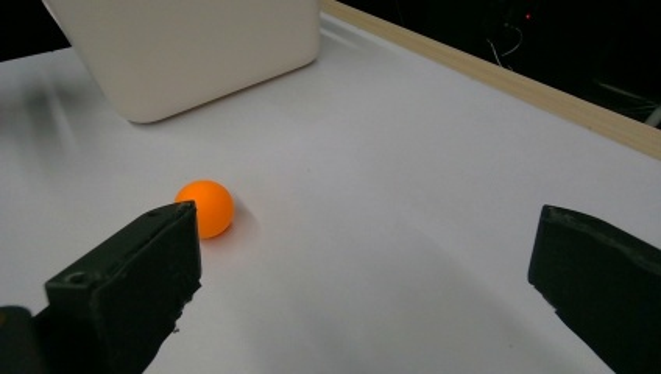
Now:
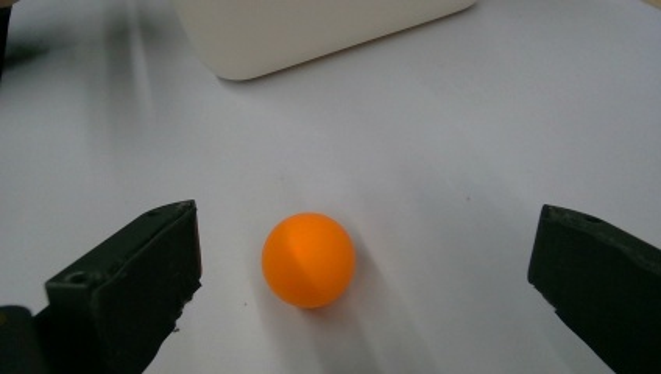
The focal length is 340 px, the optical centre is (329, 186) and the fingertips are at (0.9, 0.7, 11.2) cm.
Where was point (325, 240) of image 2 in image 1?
[212, 194]
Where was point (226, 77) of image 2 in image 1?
[137, 120]
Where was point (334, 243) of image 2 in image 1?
[217, 194]
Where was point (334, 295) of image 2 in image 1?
[221, 227]
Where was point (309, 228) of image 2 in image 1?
[201, 187]
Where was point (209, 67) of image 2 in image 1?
[122, 115]
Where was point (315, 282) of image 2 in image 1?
[207, 216]
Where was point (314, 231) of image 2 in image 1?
[204, 189]
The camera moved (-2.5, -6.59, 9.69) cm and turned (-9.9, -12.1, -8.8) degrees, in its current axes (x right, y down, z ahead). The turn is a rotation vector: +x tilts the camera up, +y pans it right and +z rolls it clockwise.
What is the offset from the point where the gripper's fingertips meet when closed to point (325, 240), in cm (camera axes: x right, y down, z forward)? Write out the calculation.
Match in image 1: (212, 194)
Lens distortion: small
With the camera's turn undone = (212, 194) rotated by (9.9, 12.1, 8.8) degrees = (291, 124)
Disparity in y = 124 - 240 = -116 px
Pixels from centre = 124 - 186 = -62 px
Depth = (focal length * move down - pixels from centre * move ahead) / disparity = (340 * (-6.59) - (-62) * 9.69) / (-116) = (-2240.6 - (-600.78)) / (-116) = -1639.82 / (-116) = 14.1 cm
Right of the camera = (x - centre x) * depth / focal length = (325 - 329) * 14.1 / 340 = -0.2 cm
Down from the camera = (y - centre y) * depth / focal length = (240 - 186) * 14.1 / 340 = 2.2 cm
Offset = (right, down, depth) - fingertips = (-0.2, 2.2, 14.1) - (0.9, 0.7, 11.2) = (-1.1, 1.5, 2.9) cm
Is that point where the fingertips would close? no
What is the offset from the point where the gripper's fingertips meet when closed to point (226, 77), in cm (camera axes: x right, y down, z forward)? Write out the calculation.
Match in image 1: (137, 120)
Lens distortion: small
With the camera's turn undone = (137, 120) rotated by (9.9, 12.1, 8.8) degrees = (231, 42)
Disparity in y = 42 - 77 = -35 px
Pixels from centre = 42 - 186 = -144 px
Depth = (focal length * move down - pixels from centre * move ahead) / disparity = (340 * (-6.59) - (-144) * 9.69) / (-35) = (-2240.6 - (-1395.36)) / (-35) = -845.24 / (-35) = 24.1 cm
Right of the camera = (x - centre x) * depth / focal length = (226 - 329) * 24.1 / 340 = -7.3 cm
Down from the camera = (y - centre y) * depth / focal length = (77 - 186) * 24.1 / 340 = -7.7 cm
Offset = (right, down, depth) - fingertips = (-7.3, -7.7, 24.1) - (0.9, 0.7, 11.2) = (-8.2, -8.4, 12.9) cm
Is that point where the fingertips would close? no
